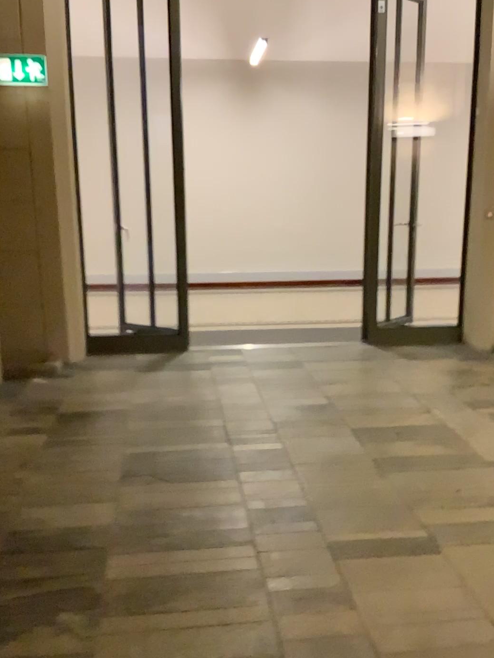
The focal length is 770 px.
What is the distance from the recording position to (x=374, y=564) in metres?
3.01

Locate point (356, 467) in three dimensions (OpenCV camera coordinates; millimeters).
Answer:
(578, 737, 4014)

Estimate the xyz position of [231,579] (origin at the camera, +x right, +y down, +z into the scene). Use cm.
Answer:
(-6, 96, 291)

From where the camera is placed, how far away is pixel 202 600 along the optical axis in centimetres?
277

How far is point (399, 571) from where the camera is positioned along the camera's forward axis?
2.96 metres

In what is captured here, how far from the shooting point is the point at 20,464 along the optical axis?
407 cm

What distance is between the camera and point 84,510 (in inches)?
138

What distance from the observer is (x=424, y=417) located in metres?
4.85

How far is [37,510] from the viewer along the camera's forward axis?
11.5 feet

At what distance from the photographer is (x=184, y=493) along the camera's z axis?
146 inches

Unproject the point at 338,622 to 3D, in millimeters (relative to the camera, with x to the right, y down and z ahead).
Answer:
(317, 1016, 2620)

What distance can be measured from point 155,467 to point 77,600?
1274 millimetres

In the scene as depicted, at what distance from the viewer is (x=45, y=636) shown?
2.56 metres
